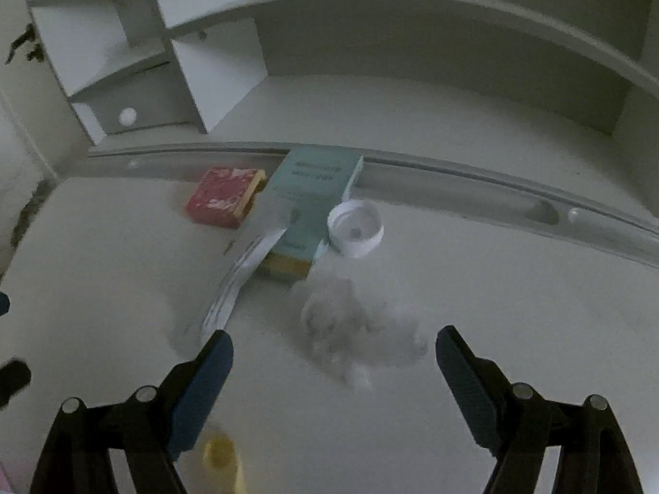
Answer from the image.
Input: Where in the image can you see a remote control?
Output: no remote control visible
Input: Locate a teal box and estimate the distance from the camera (cm).
Output: (314, 201), 17 cm
Input: What is the depth value of the crumpled grey-white wad (cm)? No need to be exact.
Output: 14
